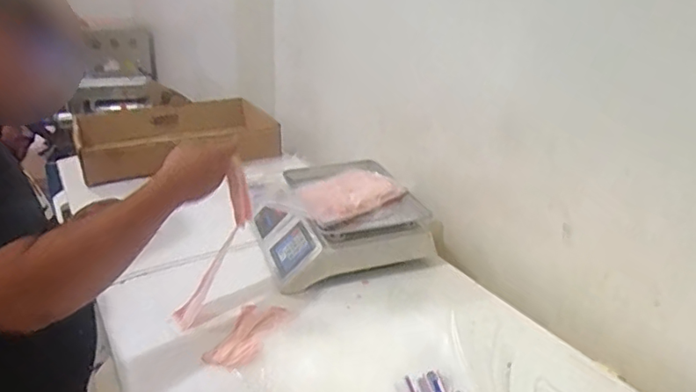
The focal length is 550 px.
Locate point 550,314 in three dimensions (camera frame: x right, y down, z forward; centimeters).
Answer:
(38.2, 22.3, 103.6)

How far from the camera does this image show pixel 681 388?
81.4 cm

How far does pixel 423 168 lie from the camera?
1345mm

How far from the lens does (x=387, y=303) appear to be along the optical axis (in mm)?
995

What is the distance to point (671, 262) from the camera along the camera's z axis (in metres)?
0.79

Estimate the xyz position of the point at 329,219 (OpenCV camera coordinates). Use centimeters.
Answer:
(-3.5, 4.6, 107.7)

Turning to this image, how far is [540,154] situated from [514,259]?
241mm

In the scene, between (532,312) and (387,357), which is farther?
(532,312)

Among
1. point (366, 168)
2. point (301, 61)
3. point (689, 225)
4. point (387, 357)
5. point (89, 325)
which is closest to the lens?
point (689, 225)

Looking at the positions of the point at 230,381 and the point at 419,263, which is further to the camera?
the point at 419,263

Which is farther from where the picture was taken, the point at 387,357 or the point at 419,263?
the point at 419,263

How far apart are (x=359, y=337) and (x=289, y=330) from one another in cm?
12.3

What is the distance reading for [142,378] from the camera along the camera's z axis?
0.84 metres

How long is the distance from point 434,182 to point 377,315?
450 mm

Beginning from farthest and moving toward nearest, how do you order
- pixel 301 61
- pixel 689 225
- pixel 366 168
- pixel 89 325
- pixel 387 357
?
pixel 301 61, pixel 366 168, pixel 89 325, pixel 387 357, pixel 689 225

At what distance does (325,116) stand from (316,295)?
912 millimetres

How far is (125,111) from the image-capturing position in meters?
2.44

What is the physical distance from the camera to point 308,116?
1908 millimetres

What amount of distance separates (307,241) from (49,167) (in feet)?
2.82

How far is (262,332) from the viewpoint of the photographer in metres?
0.94

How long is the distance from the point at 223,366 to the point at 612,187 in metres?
0.67

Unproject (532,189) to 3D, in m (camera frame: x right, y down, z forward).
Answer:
(0.348, -0.012, 1.037)

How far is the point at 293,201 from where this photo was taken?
1192 millimetres
